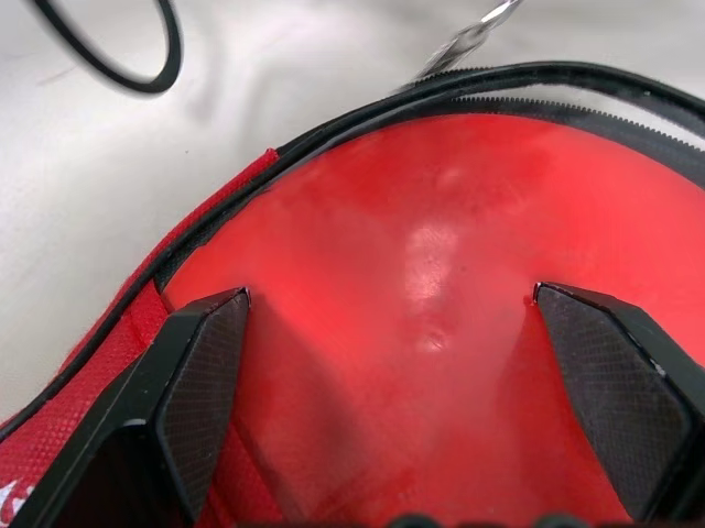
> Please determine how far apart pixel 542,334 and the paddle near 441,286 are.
2.5 cm
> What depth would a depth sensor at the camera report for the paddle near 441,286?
10.4 cm
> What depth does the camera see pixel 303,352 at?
9.8 cm
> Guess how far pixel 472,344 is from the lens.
9.8 cm
